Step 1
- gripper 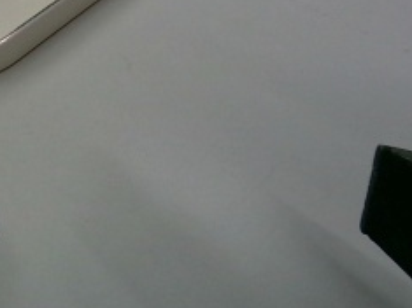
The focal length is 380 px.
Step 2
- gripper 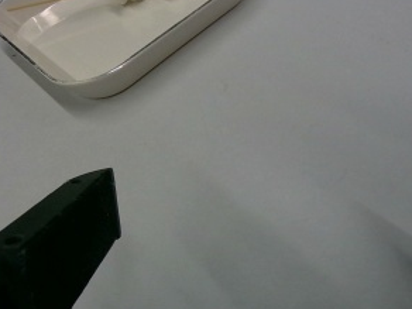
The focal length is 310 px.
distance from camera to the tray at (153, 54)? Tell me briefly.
17.3 cm, roughly.
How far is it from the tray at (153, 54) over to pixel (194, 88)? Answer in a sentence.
They're about 3.0 cm apart.
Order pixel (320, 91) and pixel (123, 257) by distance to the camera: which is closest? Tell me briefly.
Closer: pixel (123, 257)
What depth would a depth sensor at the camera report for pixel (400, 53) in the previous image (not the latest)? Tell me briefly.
Looks like 16.5 cm.
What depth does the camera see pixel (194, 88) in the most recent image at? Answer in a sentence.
The depth is 16.9 cm.
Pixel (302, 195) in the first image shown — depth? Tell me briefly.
Depth: 13.1 cm.
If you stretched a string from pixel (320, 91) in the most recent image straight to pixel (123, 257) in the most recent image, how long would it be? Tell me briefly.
Best guess: 11.7 cm.
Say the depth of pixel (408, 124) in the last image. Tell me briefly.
Approximately 12.6 cm.
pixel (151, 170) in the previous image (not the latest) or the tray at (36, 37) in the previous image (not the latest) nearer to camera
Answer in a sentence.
The closer one is pixel (151, 170) in the previous image (not the latest).
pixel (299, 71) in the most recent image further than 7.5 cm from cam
yes
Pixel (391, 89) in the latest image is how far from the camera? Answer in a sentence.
It's about 13.8 cm away.
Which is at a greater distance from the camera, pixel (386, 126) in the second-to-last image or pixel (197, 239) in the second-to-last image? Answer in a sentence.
Pixel (386, 126) in the second-to-last image is farther.
